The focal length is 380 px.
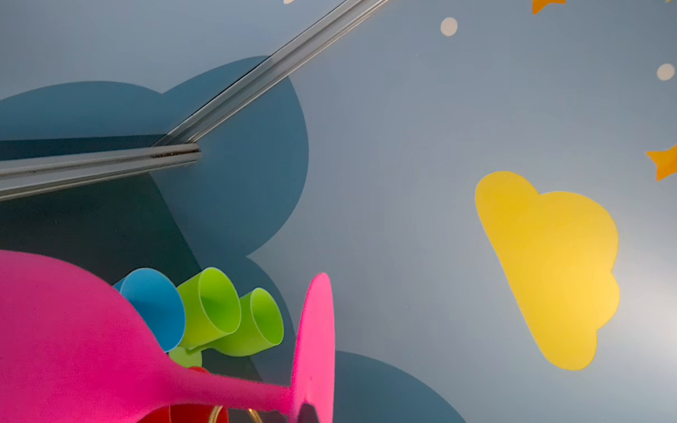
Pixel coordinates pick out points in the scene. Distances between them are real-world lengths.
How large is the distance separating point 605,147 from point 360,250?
16.25 inches

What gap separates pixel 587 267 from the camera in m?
0.690

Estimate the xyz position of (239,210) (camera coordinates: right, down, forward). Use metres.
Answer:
(-0.207, 0.001, 0.746)

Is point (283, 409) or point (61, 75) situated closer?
point (283, 409)

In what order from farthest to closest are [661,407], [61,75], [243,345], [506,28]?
1. [661,407]
2. [506,28]
3. [243,345]
4. [61,75]

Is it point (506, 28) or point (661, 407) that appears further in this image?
point (661, 407)

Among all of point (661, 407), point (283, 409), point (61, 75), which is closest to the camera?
point (283, 409)

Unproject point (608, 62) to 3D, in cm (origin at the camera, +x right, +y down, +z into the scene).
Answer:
(39.4, -20.6, 62.4)

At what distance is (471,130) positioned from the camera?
664 mm

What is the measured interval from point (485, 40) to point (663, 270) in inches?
17.38

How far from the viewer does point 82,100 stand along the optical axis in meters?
0.404

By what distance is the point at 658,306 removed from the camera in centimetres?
69.0

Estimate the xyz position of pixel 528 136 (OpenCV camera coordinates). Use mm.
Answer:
(299, -112, 656)

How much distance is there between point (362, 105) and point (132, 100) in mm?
377

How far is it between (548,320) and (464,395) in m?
0.204

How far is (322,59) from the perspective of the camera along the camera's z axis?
0.666 m

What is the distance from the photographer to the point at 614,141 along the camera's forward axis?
2.118 feet

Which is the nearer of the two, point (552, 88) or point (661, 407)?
point (552, 88)

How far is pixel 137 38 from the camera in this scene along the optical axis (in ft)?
1.172

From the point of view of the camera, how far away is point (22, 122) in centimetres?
36.8

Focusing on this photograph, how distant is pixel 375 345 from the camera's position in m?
0.769

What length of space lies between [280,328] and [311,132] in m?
0.330

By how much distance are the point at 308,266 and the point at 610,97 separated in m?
0.552
